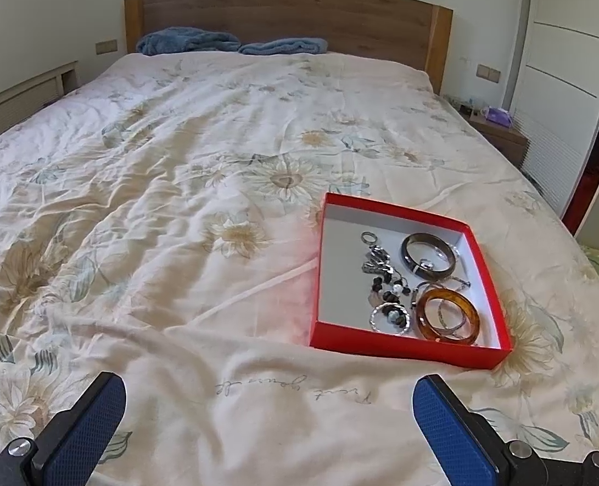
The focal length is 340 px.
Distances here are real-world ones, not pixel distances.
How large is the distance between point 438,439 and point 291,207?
1.316 feet

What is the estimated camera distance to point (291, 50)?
137.1 centimetres

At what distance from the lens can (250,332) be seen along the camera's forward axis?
30.5cm

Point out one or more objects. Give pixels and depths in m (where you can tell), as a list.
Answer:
- amber bangle [447, 323]
- floral bedspread [180, 212]: 0.453 m
- dark bangle [429, 255]
- shallow red tray [403, 345]: 0.278 m

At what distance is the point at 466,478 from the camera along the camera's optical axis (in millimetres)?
63

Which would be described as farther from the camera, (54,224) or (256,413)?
(54,224)

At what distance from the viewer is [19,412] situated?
18.4 cm

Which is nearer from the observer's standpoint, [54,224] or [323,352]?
[323,352]

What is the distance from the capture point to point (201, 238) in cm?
40.5

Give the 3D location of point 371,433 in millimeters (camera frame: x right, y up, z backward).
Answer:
(57, -141, -222)

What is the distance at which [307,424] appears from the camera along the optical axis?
0.23 m

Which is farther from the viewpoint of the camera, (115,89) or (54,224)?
(115,89)

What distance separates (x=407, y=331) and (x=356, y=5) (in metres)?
1.84

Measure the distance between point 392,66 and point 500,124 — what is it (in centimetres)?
75.8

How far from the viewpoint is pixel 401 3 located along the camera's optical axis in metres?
1.47

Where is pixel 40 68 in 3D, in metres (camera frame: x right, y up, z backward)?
(-1.498, 1.114, -1.385)

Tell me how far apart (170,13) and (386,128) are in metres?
1.58

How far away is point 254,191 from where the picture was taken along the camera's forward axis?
485 mm
